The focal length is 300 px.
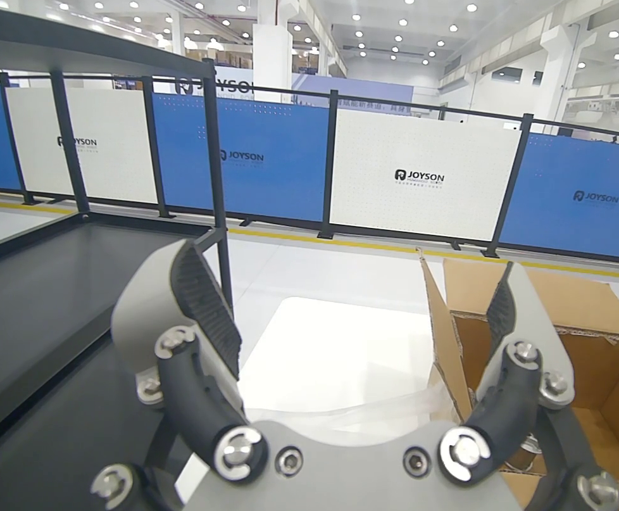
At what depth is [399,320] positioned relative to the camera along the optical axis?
669mm

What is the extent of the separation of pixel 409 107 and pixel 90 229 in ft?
7.17

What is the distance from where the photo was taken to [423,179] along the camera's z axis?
92.89 inches

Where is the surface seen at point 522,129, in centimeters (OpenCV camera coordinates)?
(159.4, -95.6, 203.1)

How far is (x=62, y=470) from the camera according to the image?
1.742ft

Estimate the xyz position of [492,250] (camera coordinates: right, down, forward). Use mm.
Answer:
(1589, -41, 2445)

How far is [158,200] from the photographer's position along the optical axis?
281.8 centimetres

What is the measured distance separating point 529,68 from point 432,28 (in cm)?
192.4

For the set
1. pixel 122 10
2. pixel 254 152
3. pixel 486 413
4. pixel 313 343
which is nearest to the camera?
pixel 486 413

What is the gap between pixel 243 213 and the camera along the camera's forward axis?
111.76 inches

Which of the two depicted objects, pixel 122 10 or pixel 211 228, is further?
pixel 122 10

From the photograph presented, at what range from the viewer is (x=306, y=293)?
1.88 m

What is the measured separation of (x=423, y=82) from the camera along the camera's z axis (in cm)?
573.9

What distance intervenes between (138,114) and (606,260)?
13.757 feet

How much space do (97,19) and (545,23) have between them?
23.036 feet

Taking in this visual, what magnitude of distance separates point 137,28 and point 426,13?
4840mm

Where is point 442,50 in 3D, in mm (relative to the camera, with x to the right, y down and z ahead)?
(2611, -4095, 5530)

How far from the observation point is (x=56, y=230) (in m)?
0.73

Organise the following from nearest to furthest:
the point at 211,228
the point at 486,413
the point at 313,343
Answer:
the point at 486,413 → the point at 313,343 → the point at 211,228

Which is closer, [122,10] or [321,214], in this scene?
[321,214]

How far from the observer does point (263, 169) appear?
262.3cm

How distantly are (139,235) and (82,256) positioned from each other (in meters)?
0.13

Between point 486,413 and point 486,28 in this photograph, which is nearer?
point 486,413
